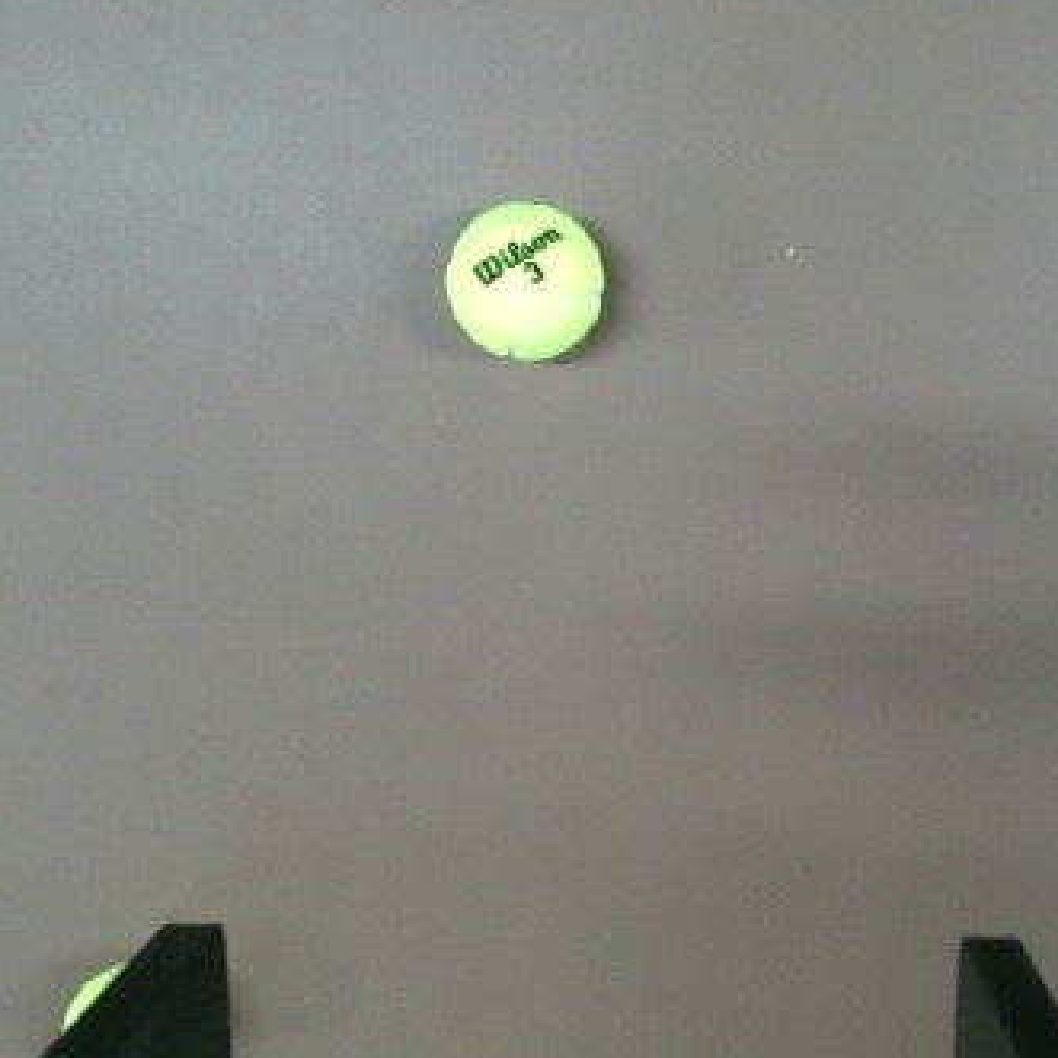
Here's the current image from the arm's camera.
will need to grip the Wilson tennis ball at 522,266, how wide is it
Measure in centimetres. Format: JSON
=> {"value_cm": 6.6}
How far off is the Wilson tennis ball at 522,266 from whoever took this picture in centimetres? Format: JSON
=> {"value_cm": 52.3}
